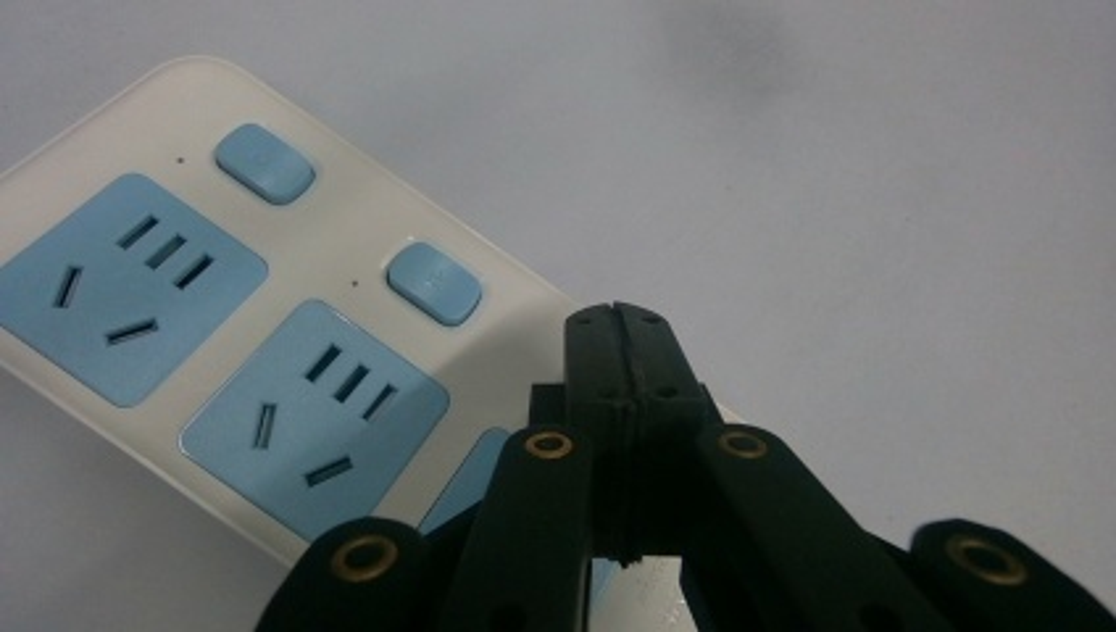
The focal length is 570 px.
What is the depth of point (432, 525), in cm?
10.1
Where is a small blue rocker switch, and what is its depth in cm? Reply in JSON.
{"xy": [435, 280], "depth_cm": 11.4}
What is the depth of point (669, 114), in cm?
18.2
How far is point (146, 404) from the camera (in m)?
0.10
